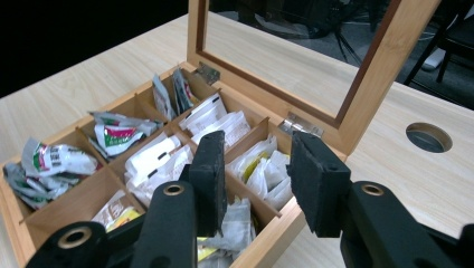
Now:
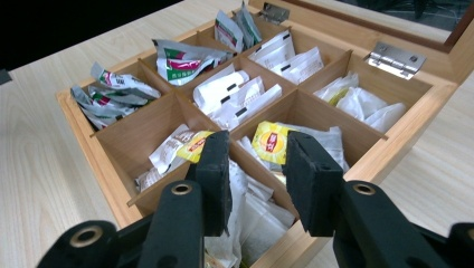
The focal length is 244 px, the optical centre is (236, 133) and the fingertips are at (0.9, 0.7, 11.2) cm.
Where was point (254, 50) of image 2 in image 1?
[184, 117]
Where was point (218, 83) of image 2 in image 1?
[150, 152]
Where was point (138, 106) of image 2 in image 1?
[71, 184]
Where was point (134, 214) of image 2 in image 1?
out of view
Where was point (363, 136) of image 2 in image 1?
[264, 212]
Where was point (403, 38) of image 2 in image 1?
[306, 111]
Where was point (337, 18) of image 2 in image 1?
[257, 86]
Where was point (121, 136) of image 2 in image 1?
[53, 215]
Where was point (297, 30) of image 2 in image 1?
[225, 93]
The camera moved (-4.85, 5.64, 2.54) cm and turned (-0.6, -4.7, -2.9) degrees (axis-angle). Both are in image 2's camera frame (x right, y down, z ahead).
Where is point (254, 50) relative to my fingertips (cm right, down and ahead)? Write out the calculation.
Match in image 1: (184, 117)
Lens distortion: small
Without the rotation = (184, 117) rotated by (0.6, 4.7, 2.9) degrees = (205, 113)
Disparity in y = 113 − 50 = 63 px
Pixels from centre = 113 − 133 = -20 px
Depth = (focal length × move down − pixels from centre × move ahead) ÷ disparity = (244 × 5.64 − (-20) × 2.54) ÷ 63 = (1376.16 − (-50.8)) ÷ 63 = 1426.96 ÷ 63 = 22.7 cm
Right of the camera = (x − centre x) × depth ÷ focal length = (254 − 236) × 22.7 ÷ 244 = 1.7 cm
Down from the camera = (y − centre y) × depth ÷ focal length = (50 − 133) × 22.7 ÷ 244 = -7.7 cm
Offset = (right, down, depth) − fingertips = (1.7, -7.7, 22.7) − (0.9, 0.7, 11.2) = (0.8, -8.4, 11.5) cm
Would closing now pinch that exact spot? no
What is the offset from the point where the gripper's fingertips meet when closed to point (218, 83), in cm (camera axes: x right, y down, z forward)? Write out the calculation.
Match in image 1: (150, 152)
Lens distortion: small
Without the rotation = (150, 152) rotated by (0.6, 4.7, 2.9) degrees = (171, 145)
Disparity in y = 145 − 83 = 62 px
Pixels from centre = 145 − 133 = 12 px
Depth = (focal length × move down − pixels from centre × move ahead) ÷ disparity = (244 × 5.64 − 12 × 2.54) ÷ 62 = (1376.16 − 30.48) ÷ 62 = 1345.68 ÷ 62 = 21.7 cm
Right of the camera = (x − centre x) × depth ÷ focal length = (218 − 236) × 21.7 ÷ 244 = -1.6 cm
Down from the camera = (y − centre y) × depth ÷ focal length = (83 − 133) × 21.7 ÷ 244 = -4.4 cm
Offset = (right, down, depth) − fingertips = (-1.6, -4.4, 21.7) − (0.9, 0.7, 11.2) = (-2.5, -5.1, 10.5) cm
Would closing now pinch that exact spot? no
